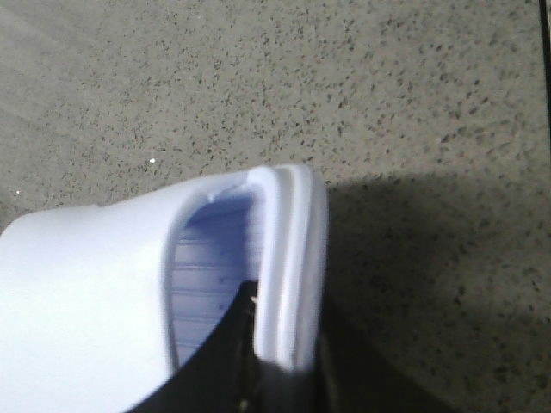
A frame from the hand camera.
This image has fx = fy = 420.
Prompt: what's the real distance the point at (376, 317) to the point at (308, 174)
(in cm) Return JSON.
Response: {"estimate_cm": 7.3}

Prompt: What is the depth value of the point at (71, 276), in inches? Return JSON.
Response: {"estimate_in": 5.1}

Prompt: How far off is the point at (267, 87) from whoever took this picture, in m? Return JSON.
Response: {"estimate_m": 0.221}

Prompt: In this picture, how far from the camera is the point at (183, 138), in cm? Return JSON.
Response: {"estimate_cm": 25.2}

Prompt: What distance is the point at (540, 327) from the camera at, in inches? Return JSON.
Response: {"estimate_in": 4.7}

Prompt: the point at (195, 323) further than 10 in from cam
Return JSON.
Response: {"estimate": false}

